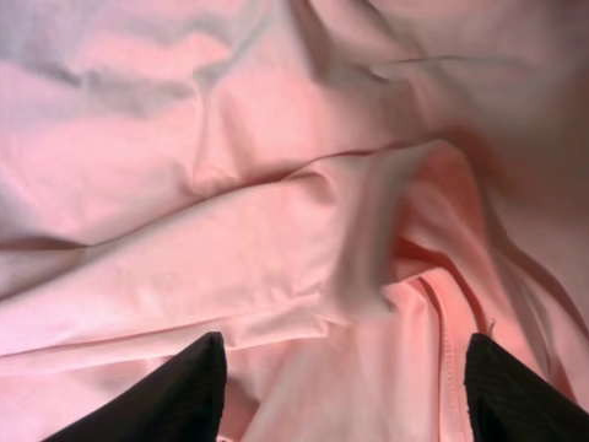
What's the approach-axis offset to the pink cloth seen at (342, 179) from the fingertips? 11.0 cm from the fingertips.
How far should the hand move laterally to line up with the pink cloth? Close to 0.2 cm left.
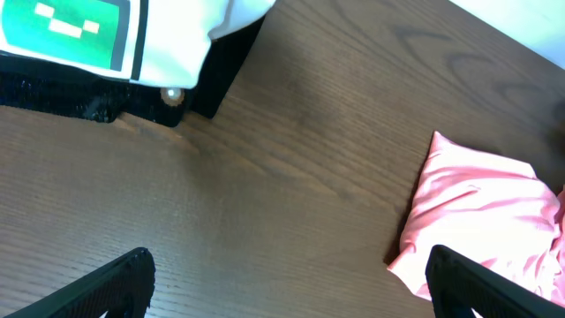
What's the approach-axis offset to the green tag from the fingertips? 14.1 cm from the fingertips.
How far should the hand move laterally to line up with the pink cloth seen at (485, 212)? Close to 26.0 cm right.
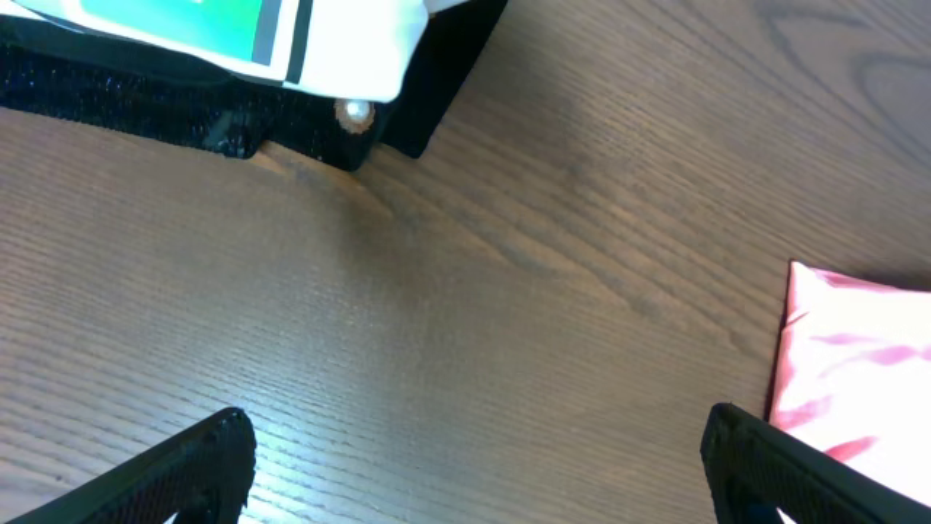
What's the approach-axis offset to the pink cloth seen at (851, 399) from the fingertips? 18.9 cm from the fingertips.
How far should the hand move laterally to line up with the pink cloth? Close to 27.5 cm right.
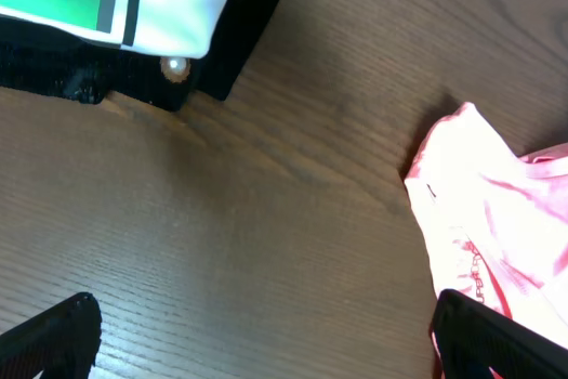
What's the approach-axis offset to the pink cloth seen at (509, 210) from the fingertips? 21.0 cm from the fingertips.
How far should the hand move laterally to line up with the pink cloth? Close to 23.1 cm right.
